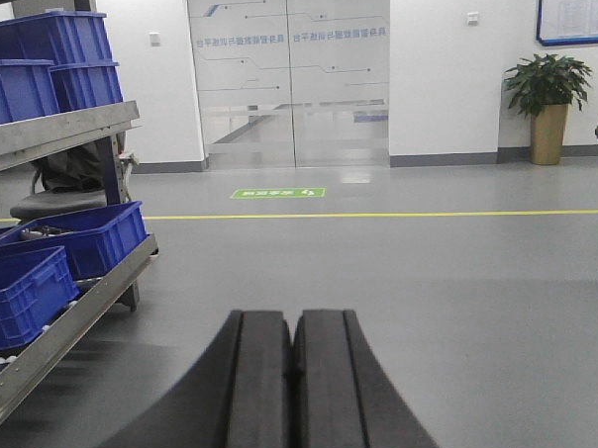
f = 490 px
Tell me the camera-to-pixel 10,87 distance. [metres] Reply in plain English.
Approximately 1.19 m.
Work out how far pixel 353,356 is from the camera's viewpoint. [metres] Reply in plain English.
About 0.10 m from the camera.
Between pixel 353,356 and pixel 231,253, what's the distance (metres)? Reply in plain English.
Estimated: 2.59 m.
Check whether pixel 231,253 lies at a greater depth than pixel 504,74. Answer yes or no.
no
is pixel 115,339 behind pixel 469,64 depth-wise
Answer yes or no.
no
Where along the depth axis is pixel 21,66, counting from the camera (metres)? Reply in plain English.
I'd estimate 1.23 m.
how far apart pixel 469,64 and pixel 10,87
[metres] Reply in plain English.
approx 3.79 m
